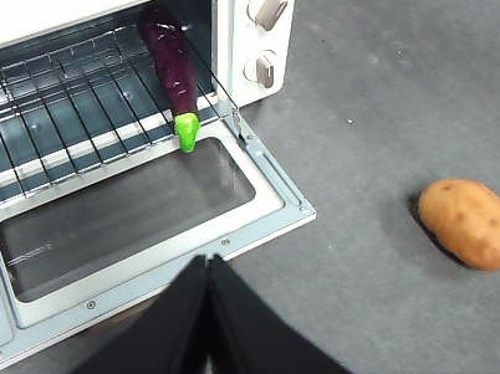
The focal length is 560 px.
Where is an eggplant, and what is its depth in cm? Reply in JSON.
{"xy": [169, 63], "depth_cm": 51.3}
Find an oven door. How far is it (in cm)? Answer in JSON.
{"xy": [137, 221], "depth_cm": 54.6}
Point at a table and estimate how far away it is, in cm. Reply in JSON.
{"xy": [384, 109], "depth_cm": 62.7}
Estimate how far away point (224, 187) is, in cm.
56.9
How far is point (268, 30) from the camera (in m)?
0.51
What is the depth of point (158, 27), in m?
0.53
